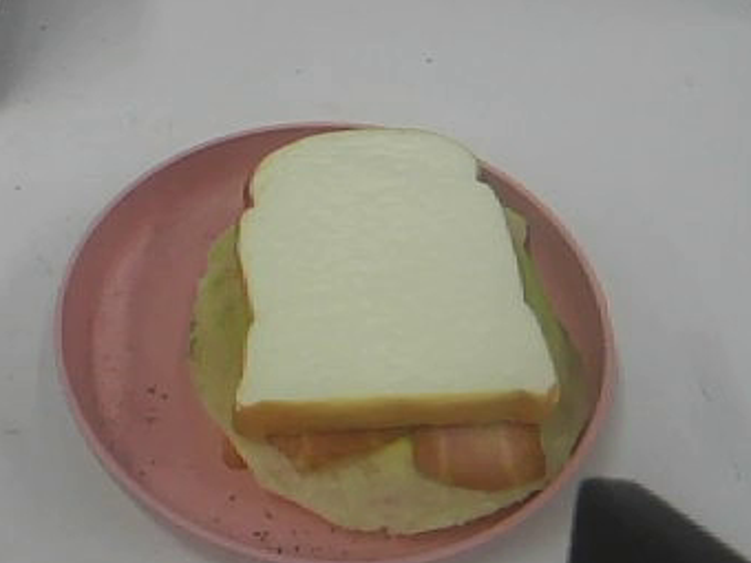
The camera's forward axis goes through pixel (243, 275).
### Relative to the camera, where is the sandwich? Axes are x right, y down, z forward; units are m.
[0.049, 0.033, 0.368]

